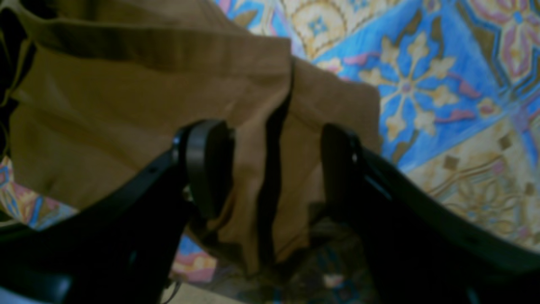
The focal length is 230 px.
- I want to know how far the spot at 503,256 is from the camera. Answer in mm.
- Depth: 47 millimetres.
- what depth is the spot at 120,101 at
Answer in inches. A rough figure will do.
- The depth is 5 inches.
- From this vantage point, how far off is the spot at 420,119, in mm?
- Roughly 139 millimetres.
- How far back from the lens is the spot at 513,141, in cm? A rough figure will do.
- It's about 14 centimetres away.
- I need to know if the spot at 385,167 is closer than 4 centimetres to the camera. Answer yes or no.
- No.
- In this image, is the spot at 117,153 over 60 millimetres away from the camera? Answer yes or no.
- Yes.
